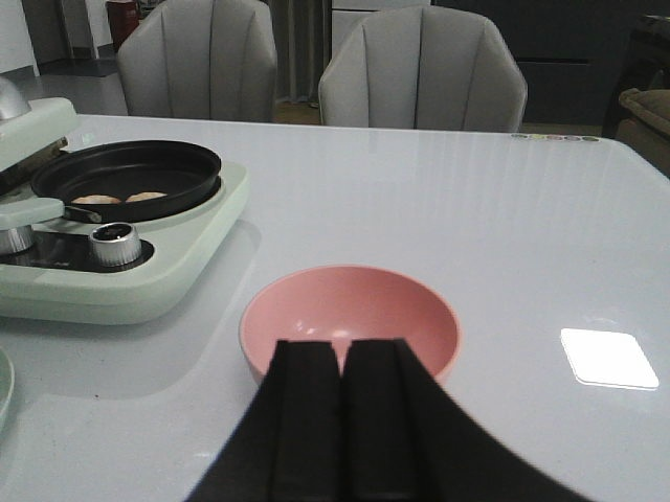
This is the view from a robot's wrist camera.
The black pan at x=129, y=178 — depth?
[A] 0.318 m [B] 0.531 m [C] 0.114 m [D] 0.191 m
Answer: [B] 0.531 m
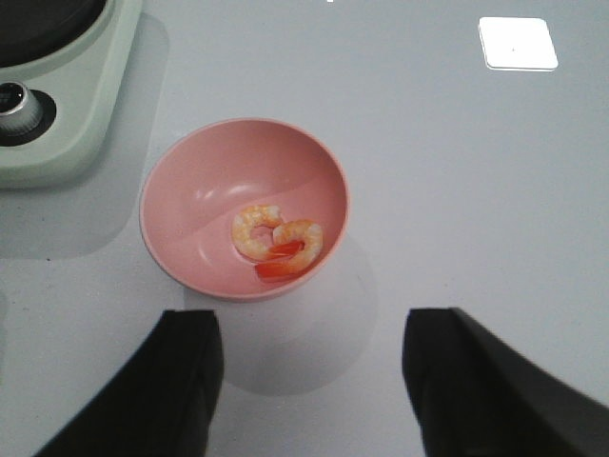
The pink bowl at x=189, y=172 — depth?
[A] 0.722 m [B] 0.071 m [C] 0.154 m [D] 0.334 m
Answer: [D] 0.334 m
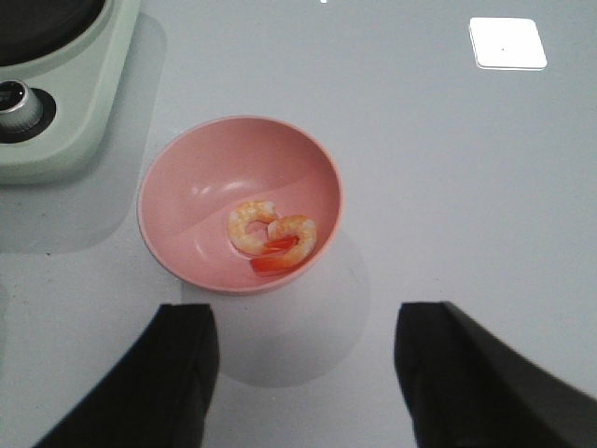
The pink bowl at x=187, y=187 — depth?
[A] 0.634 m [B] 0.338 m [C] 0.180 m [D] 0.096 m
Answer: [B] 0.338 m
